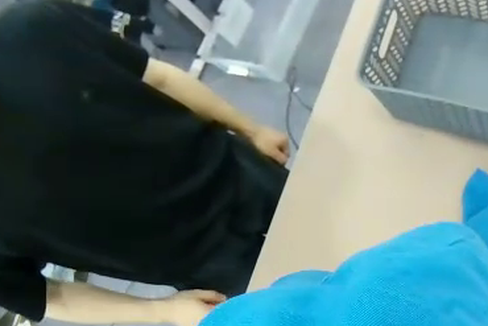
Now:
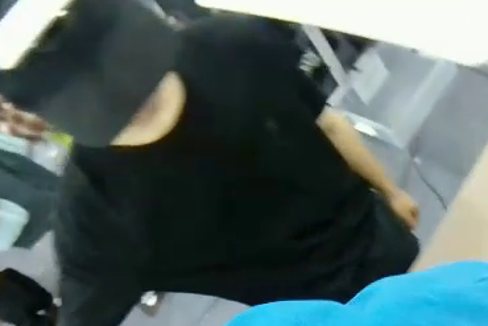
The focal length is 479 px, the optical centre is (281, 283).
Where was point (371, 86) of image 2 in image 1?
[237, 27]
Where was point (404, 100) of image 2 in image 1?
[273, 33]
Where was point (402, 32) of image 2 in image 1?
out of view
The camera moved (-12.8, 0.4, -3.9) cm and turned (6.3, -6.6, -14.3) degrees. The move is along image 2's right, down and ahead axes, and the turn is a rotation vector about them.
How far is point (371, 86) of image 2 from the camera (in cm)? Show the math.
Match in image 1: (237, 27)
Lens distortion: too large to triangulate
Depth by eye ≈ 210.8 cm
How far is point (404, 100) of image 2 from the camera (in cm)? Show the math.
Match in image 1: (273, 33)
Lens distortion: too large to triangulate
Depth by eye ≈ 202.9 cm
